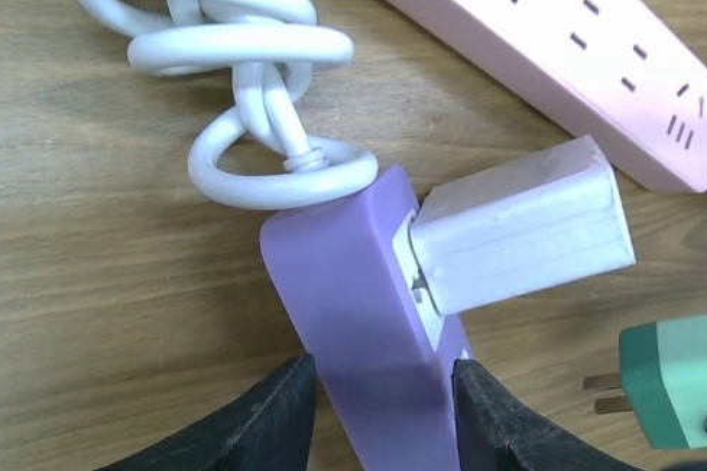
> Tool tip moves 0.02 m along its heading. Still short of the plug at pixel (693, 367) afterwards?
no
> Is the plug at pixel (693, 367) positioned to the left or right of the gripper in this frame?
right
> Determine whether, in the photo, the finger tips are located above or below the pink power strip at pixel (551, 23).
below
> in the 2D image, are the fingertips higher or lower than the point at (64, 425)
higher
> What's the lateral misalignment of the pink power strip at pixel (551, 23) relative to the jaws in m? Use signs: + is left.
-0.053
